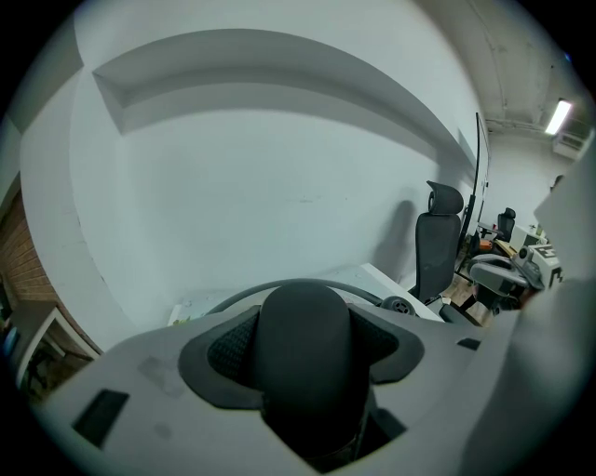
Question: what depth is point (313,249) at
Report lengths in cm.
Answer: Roughly 55.9 centimetres.

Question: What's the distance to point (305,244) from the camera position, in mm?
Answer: That's 536 millimetres.

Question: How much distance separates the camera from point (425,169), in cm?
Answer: 67.9 centimetres from the camera.

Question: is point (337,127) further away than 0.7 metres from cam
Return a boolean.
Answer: false

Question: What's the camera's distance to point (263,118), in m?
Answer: Roughly 0.325 metres from the viewpoint.

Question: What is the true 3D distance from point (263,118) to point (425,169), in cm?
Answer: About 98.0 centimetres apart.

